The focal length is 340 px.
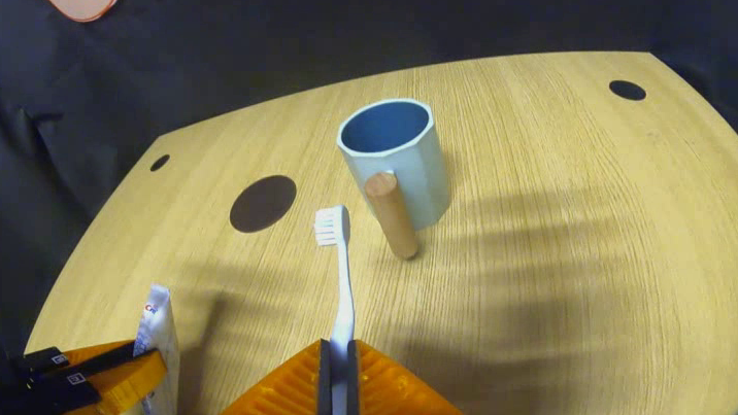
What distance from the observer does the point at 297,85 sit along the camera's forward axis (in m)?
0.599

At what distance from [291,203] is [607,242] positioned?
13.42 inches

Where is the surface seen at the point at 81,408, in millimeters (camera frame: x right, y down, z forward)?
(-171, 139, 111)

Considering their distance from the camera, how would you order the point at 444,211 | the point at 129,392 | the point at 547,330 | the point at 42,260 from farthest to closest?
the point at 42,260, the point at 444,211, the point at 547,330, the point at 129,392

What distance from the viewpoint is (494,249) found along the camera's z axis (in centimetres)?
28.2

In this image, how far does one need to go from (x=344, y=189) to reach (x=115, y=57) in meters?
0.663

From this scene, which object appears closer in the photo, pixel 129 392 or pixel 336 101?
pixel 129 392

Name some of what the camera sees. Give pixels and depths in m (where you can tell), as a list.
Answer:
- white toothbrush (340, 276)
- wooden tabletop (600, 256): 0.237 m
- pale blue cup (399, 159): 0.242 m

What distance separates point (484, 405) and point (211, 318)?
0.271 m

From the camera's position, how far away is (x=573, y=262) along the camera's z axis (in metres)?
0.245

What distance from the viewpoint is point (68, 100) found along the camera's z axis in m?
0.538

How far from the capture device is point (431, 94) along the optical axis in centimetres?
47.6

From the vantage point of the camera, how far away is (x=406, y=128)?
0.290 metres

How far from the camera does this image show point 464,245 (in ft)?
0.964

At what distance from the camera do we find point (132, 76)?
22.97 inches

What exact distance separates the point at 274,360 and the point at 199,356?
0.091m

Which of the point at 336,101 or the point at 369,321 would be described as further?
the point at 336,101

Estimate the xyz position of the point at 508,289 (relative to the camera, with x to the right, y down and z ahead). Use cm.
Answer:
(11.4, 7.2, 25.1)
